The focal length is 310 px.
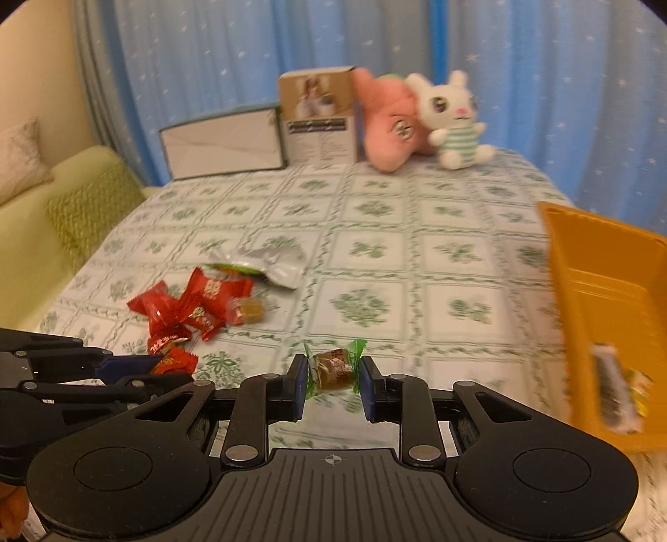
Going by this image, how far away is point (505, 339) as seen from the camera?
0.231 meters

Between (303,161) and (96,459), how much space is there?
23.29 inches

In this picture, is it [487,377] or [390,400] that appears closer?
[390,400]

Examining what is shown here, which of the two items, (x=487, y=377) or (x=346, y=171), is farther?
(x=346, y=171)

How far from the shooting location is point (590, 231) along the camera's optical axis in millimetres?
253

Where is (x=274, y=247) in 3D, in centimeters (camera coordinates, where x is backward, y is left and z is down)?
(-36.2, 6.8, -4.8)

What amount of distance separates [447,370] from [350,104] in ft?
1.536

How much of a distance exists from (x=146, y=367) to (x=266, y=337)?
4.35 inches

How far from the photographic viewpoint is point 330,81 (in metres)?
0.456

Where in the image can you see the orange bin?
[605,292]

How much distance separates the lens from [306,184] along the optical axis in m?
0.492

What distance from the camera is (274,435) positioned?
7.64 inches

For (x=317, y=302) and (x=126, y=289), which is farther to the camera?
(x=126, y=289)

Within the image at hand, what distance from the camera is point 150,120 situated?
101.7 centimetres

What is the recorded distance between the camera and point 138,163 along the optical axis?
3.834ft

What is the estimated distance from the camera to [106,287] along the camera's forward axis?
1.122 feet

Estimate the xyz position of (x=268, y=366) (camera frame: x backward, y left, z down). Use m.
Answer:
(-0.239, 0.050, 0.061)

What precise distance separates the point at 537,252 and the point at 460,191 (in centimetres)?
16.4

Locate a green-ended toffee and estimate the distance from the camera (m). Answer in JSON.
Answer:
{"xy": [333, 368], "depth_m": 0.137}
